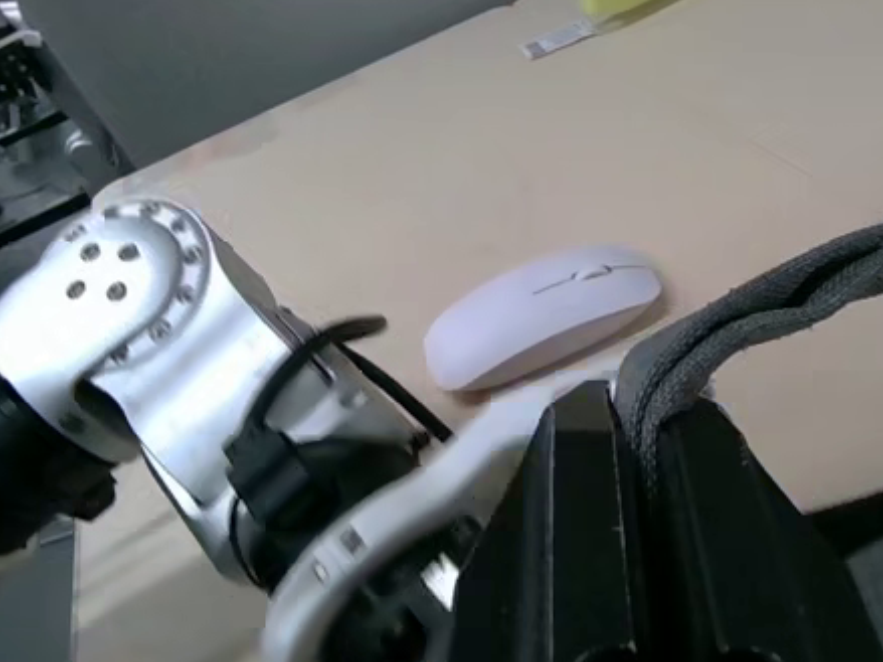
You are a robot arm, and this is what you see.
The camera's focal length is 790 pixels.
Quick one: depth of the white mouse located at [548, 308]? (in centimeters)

34.0 centimeters

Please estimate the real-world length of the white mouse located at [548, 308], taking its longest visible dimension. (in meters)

0.106 meters

